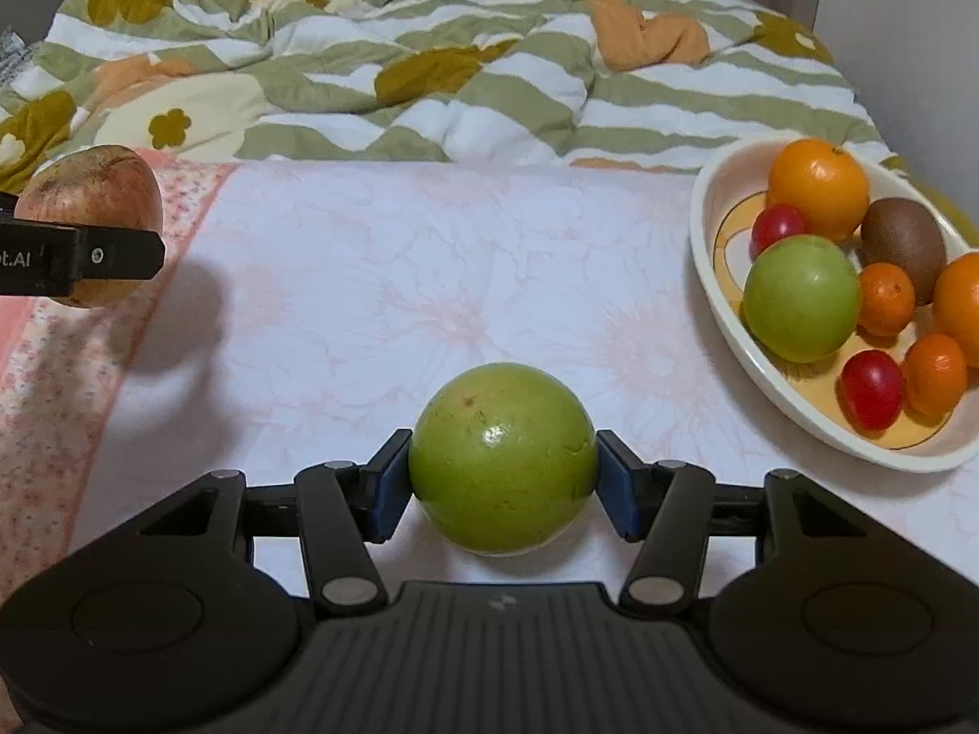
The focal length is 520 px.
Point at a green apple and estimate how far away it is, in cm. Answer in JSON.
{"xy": [503, 459], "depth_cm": 11.0}
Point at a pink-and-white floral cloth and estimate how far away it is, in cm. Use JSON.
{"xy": [317, 298], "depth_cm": 22.7}
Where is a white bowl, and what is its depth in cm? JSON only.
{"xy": [736, 172], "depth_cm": 24.6}
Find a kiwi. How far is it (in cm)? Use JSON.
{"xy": [899, 232], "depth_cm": 21.0}
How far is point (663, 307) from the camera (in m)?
0.227
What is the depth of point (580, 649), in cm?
4.7
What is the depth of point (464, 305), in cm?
22.5
